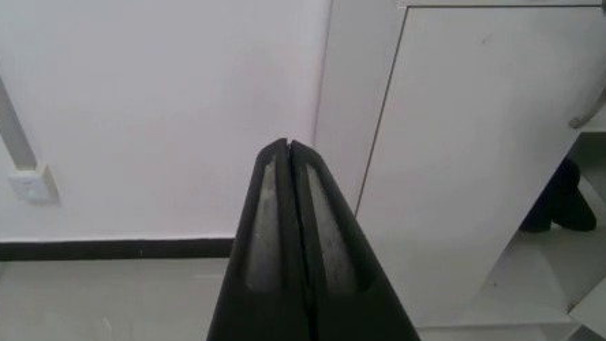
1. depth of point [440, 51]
0.489 m
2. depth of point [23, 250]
1.007 m
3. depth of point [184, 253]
1.094 m
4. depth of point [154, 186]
0.948 m
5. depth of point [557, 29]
0.501 m
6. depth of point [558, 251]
0.999 m
